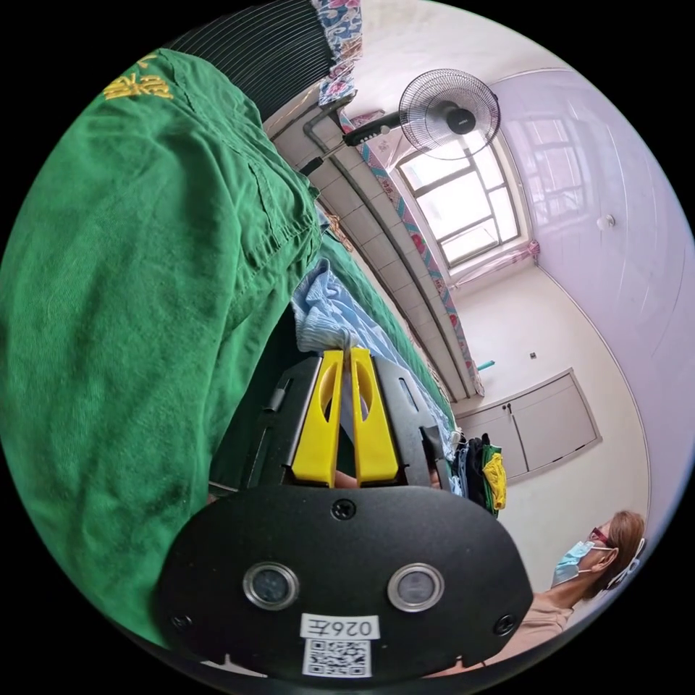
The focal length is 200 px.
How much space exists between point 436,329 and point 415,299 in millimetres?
653

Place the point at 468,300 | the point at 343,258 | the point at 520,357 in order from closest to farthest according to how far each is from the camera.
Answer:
the point at 343,258 → the point at 520,357 → the point at 468,300

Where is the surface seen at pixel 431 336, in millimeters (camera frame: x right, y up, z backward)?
(1249, 278, -2985)

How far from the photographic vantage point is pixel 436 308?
2.580 m

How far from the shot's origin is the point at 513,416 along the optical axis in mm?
3198

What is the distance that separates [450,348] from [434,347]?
0.299 metres

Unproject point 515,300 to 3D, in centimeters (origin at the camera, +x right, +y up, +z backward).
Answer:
(443.2, 145.4, -430.2)

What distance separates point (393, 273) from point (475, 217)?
14.175 ft

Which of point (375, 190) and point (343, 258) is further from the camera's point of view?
point (375, 190)

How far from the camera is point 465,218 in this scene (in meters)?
4.178

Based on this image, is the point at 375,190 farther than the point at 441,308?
No

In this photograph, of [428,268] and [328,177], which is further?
[428,268]

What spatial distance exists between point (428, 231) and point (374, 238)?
3.540m

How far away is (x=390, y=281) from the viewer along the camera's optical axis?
7.632 ft

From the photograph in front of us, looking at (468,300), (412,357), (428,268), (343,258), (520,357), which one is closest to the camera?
(343,258)

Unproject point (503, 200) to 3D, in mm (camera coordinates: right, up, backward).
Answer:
(4063, 4086, -3536)

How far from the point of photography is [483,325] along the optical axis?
15.263 ft

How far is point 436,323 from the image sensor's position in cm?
278.3

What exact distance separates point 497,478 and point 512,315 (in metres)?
4.667

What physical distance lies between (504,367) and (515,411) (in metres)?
1.044

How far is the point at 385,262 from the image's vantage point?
2.146 m

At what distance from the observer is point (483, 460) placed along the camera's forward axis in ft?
4.428

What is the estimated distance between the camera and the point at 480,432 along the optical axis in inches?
136.28
